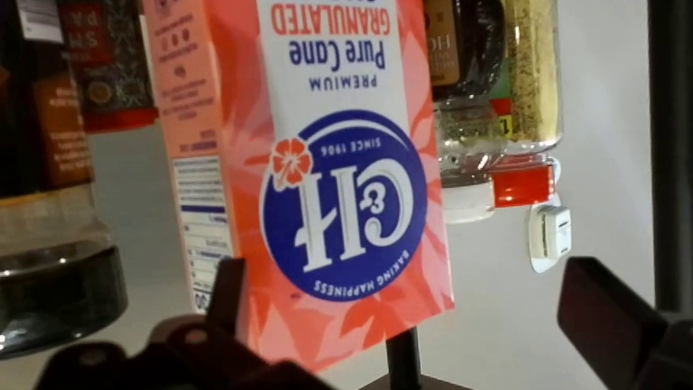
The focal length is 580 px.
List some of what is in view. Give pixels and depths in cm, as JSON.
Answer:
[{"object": "dark honey bottle", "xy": [463, 34], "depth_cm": 29.1}, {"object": "yellow jar", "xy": [530, 43], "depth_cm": 33.1}]

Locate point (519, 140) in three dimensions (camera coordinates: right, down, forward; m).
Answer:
(0.095, -0.030, 0.332)

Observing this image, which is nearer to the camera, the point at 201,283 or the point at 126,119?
the point at 201,283

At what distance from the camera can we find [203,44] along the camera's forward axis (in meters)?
0.16

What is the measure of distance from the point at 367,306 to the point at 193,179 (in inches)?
2.85

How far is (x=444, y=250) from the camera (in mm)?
221

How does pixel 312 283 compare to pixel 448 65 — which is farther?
pixel 448 65

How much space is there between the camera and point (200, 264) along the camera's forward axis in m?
0.18

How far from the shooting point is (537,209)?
40.47 inches

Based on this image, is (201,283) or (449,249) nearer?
(201,283)

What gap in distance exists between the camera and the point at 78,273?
15.7 cm

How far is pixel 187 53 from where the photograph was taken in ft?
0.56

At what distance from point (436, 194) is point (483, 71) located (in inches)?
4.29

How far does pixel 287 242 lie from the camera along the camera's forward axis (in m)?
0.18

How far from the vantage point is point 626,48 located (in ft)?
4.23

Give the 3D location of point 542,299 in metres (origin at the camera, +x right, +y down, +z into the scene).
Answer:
(0.354, 0.191, 1.075)

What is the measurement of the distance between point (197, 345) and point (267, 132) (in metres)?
0.08

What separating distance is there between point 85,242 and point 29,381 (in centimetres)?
33.9
